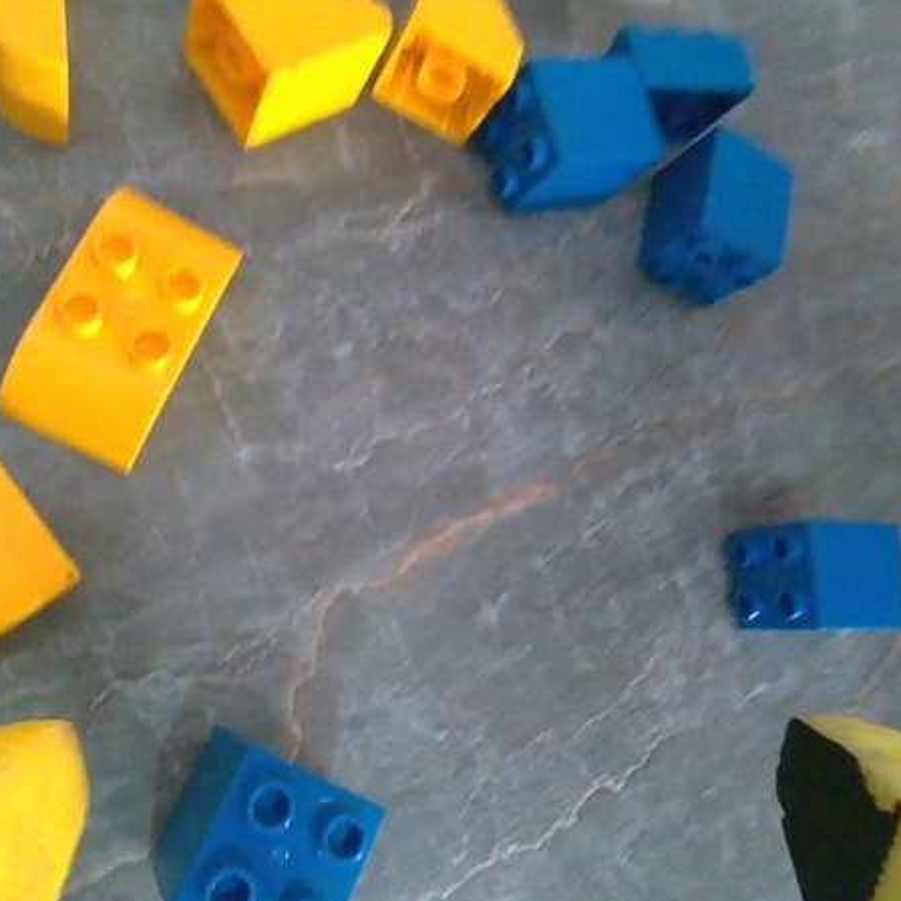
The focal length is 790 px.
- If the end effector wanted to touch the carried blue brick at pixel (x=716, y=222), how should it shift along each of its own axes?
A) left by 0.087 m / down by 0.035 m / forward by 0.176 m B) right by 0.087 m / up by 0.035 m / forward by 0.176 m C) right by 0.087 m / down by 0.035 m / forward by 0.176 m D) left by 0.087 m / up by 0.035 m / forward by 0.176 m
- B)
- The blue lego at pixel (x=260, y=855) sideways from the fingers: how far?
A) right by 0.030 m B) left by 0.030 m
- B)
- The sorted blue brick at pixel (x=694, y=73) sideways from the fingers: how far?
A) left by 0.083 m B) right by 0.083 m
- B)
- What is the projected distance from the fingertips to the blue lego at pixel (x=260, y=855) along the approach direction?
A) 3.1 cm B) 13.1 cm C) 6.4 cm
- A)
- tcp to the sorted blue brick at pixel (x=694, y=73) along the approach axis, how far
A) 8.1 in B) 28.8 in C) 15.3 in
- A)
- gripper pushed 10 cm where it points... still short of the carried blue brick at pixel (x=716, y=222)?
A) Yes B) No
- A)
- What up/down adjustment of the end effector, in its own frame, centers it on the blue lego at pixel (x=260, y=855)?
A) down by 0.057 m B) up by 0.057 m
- A)
